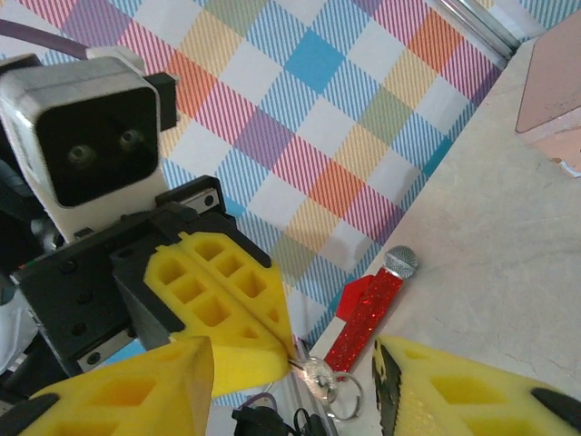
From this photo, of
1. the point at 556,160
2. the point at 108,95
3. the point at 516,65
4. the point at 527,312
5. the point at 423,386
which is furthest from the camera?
the point at 516,65

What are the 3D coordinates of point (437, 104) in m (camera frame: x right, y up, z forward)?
(0.307, 0.234, 0.721)

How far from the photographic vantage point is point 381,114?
0.710 metres

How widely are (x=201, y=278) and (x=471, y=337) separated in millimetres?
367

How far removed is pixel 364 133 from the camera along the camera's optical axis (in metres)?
0.711

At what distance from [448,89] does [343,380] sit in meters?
0.591

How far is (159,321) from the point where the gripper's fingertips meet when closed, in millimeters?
50

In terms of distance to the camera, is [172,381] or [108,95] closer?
[172,381]

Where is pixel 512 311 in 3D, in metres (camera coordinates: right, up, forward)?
(0.234, -0.095, 0.365)

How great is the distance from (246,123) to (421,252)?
1.276ft

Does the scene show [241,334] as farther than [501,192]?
No

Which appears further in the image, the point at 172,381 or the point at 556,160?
the point at 556,160

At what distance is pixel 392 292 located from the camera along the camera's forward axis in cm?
54.1

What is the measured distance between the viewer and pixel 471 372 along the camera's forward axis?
0.070 metres

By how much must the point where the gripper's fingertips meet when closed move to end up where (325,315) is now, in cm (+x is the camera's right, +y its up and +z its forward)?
(8.3, -17.2, 67.3)

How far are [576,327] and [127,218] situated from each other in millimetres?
365

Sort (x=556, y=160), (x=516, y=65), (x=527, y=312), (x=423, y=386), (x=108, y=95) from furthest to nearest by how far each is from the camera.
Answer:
1. (x=516, y=65)
2. (x=556, y=160)
3. (x=527, y=312)
4. (x=108, y=95)
5. (x=423, y=386)

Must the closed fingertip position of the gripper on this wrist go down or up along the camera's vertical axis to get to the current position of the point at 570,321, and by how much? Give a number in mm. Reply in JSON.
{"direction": "down", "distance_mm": 55}

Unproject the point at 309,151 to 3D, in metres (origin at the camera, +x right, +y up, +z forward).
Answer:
(0.045, 0.134, 0.702)

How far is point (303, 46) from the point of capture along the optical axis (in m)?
0.669

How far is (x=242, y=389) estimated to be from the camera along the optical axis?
0.125m

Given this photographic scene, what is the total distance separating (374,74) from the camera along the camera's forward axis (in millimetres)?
695

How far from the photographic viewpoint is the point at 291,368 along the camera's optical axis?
12.3cm

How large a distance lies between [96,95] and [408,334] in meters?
0.474

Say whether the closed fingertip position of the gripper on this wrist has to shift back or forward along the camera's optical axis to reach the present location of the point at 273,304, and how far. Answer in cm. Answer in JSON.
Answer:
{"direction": "forward", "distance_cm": 3.7}

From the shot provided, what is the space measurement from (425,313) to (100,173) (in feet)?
1.483

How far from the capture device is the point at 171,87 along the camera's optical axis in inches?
5.34
